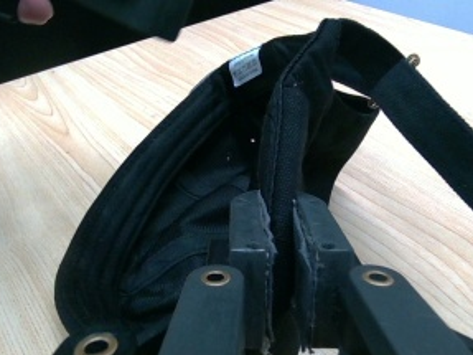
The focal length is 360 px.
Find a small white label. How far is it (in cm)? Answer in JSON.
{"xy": [246, 68], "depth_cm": 22.3}
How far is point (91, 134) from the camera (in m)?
0.307
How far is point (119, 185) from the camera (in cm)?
18.2
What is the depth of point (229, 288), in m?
0.068
